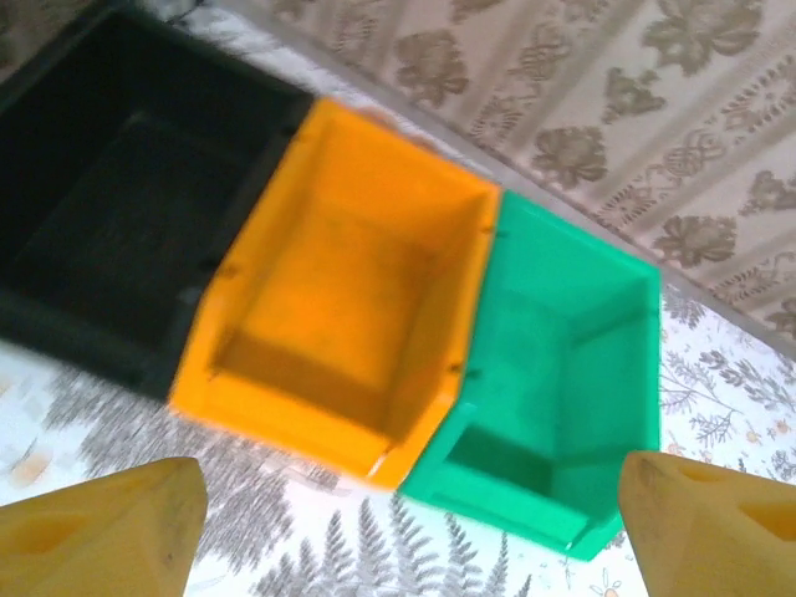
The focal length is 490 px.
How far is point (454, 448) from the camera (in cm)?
29.9
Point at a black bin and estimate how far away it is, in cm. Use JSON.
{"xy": [144, 139], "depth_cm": 30.9}
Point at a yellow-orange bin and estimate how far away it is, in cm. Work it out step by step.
Pixel: (325, 353)
Endpoints: (280, 444), (427, 151)
Span in the image = √((427 − 280)² + (444 − 151)²) = 328 px
True span ≈ 18.2 cm
Distance = focal length × true span / span in the image = 490 × 18.2 / 328 = 27.2 cm
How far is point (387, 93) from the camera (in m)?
0.408
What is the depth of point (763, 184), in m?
0.372
